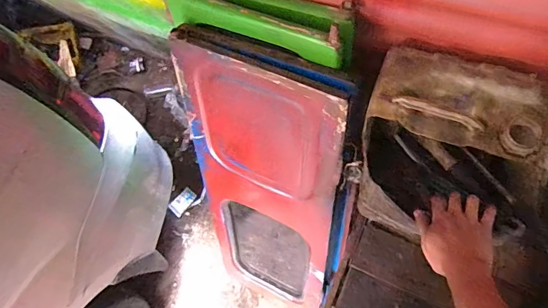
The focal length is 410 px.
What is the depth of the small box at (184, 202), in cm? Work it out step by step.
Edge pixels: (171, 213), (194, 192)
Real size: about 12.5 cm
Size in the image = sqrt((194 - 171)^2 + (213 - 192)^2) = 31 px
Depth = focal length * real size / size in the image = 410 * 12.5 / 31 = 165.3 cm
